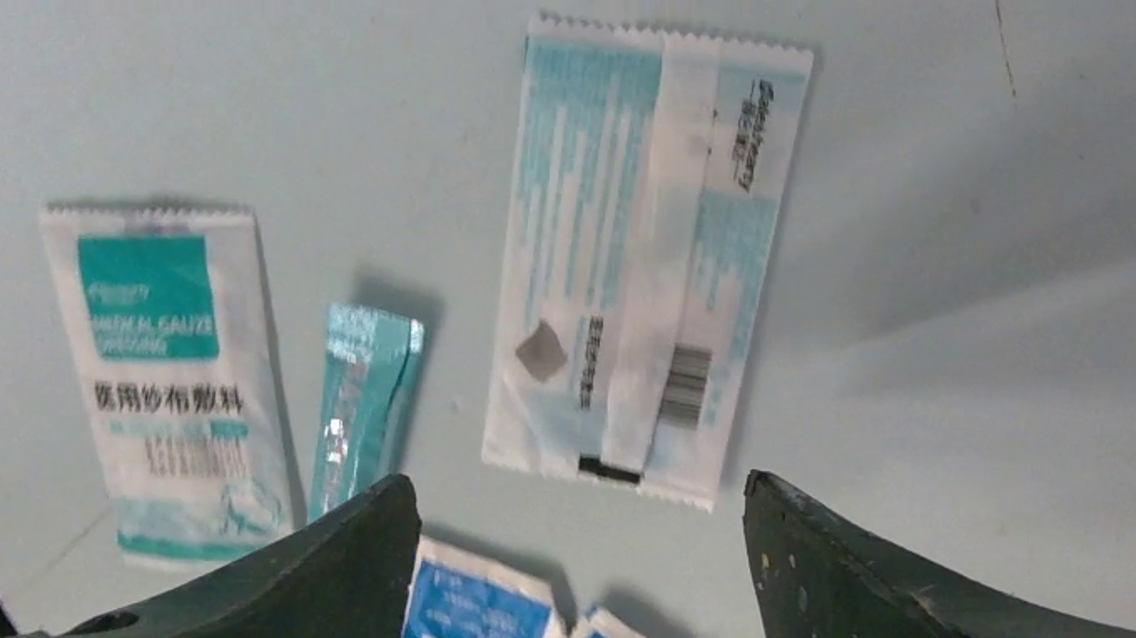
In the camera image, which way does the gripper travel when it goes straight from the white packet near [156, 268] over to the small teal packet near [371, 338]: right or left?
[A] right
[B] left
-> [A]
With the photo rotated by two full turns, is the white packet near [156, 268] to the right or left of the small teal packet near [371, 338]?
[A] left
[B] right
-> [A]
